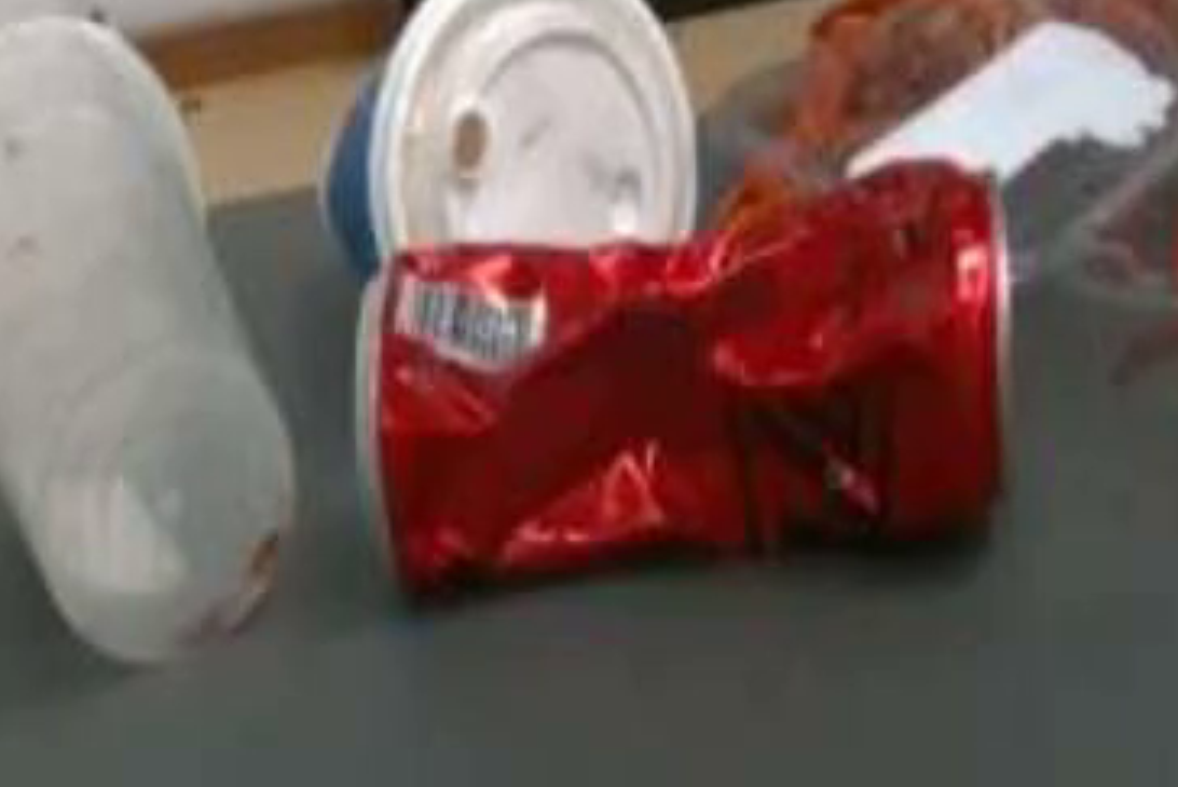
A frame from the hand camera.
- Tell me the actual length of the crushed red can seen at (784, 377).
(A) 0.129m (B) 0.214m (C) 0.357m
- A
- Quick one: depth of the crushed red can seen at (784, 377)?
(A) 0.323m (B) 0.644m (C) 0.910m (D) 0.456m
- A
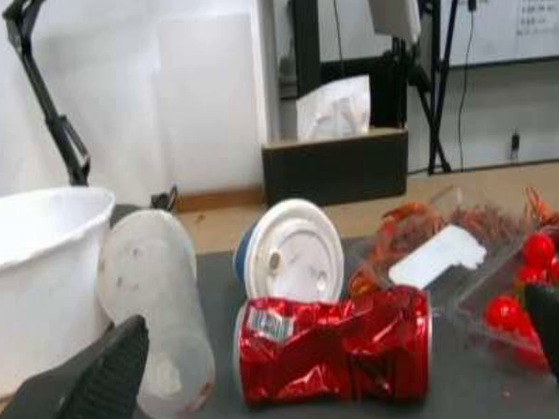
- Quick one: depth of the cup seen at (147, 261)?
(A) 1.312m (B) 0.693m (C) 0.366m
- C
